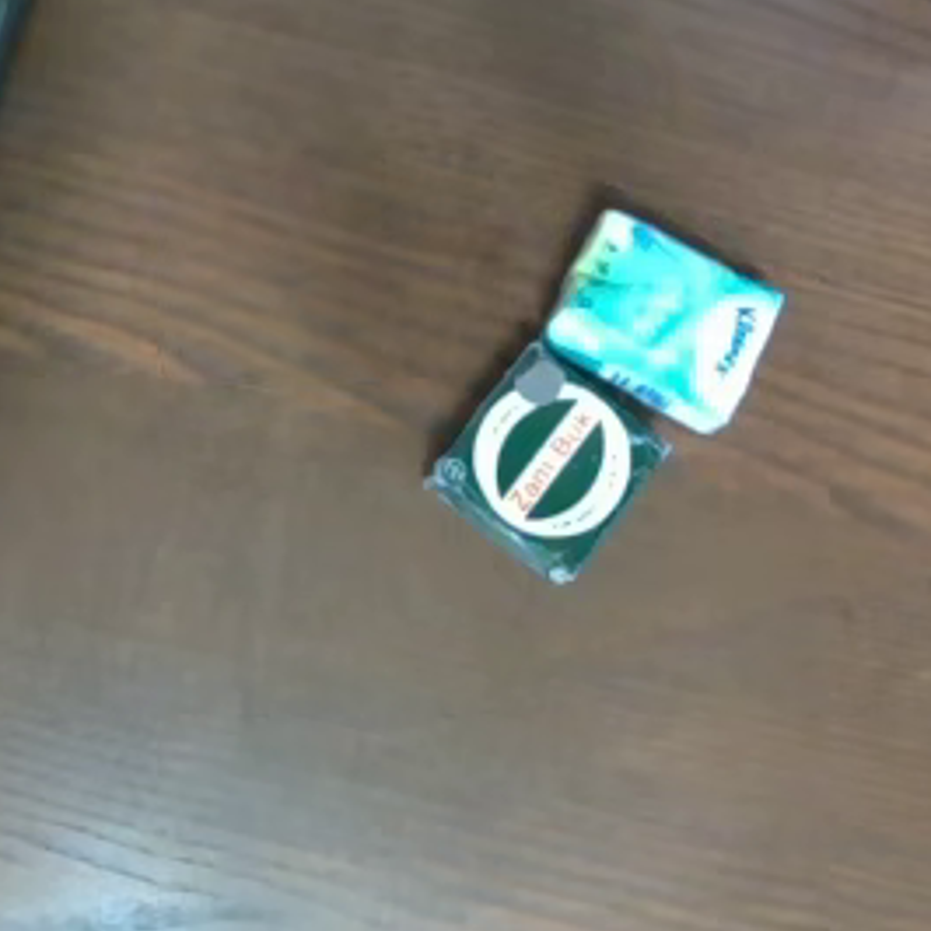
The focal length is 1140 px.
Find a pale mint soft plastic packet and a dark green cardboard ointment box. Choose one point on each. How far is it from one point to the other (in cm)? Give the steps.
Pale mint soft plastic packet: pixel (666, 320), depth: about 40.1 cm
Dark green cardboard ointment box: pixel (547, 467), depth: about 40.1 cm
Offset in the image plane: about 6.7 cm
Depth offset = 40.1 - 40.1 = 0.0 cm
Straight-line distance = sqrt(offset in the image plane^2 + depth offset^2) = sqrt(6.7^2 + 0.0^2) = 6.7 cm
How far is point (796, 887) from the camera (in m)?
0.422
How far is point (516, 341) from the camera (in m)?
0.430
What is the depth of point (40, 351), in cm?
41.6
